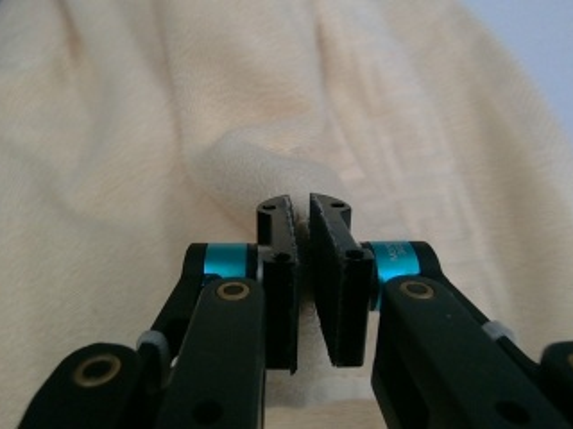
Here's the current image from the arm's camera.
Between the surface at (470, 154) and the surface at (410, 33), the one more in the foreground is the surface at (470, 154).
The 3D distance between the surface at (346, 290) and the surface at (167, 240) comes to 10 cm.
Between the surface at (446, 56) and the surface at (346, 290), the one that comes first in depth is the surface at (346, 290).
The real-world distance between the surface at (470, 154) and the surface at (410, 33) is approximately 9 cm.
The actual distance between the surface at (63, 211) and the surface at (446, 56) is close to 23 cm.
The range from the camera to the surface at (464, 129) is 22 cm.
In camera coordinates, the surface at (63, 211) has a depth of 16 cm.
